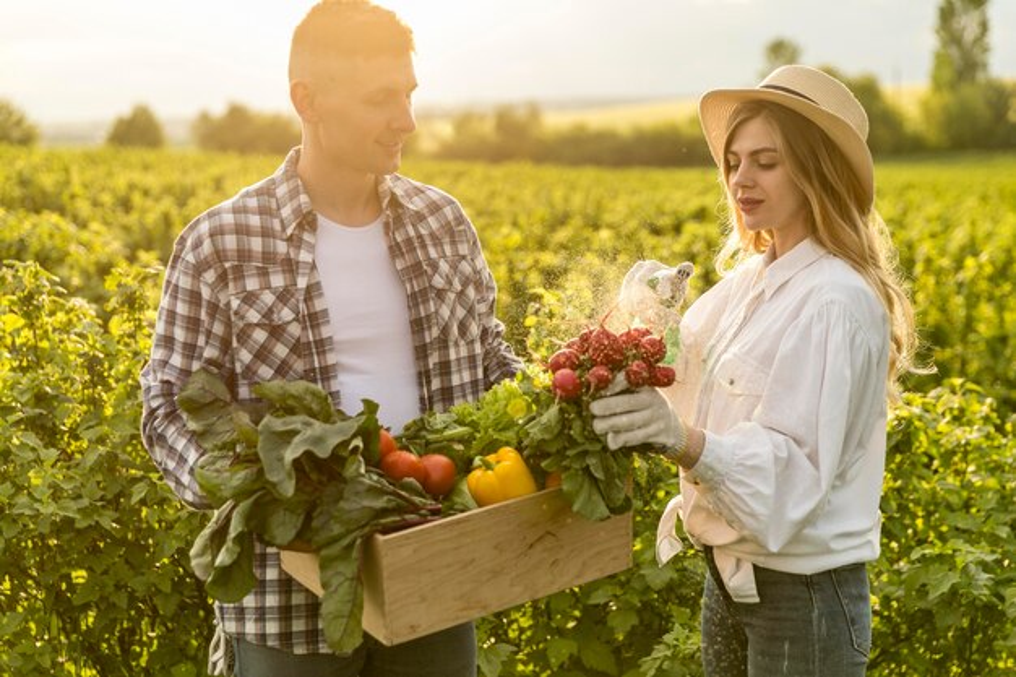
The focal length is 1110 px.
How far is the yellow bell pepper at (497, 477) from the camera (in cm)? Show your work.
Edges: (470, 494), (527, 465)
Physical size ~ 12.2 cm
Size in pixels = sqrt((527 - 470)**2 + (494 - 465)**2) = 64 px
Distance from the camera = focal length * physical size / size in pixels = 1110 * 12.2 / 64 = 211.6 cm
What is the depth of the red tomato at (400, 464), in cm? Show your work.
Edges: (381, 466), (423, 466)
Physical size ~ 8.2 cm
Size in pixels = 423 - 381 = 42 px
Distance from the camera = focal length * physical size / size in pixels = 1110 * 8.2 / 42 = 216.7 cm
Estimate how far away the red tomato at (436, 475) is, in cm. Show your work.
Edges: (438, 453), (438, 496)
Physical size ~ 8.3 cm
Size in pixels = 496 - 453 = 43 px
Distance from the camera = focal length * physical size / size in pixels = 1110 * 8.3 / 43 = 214.3 cm
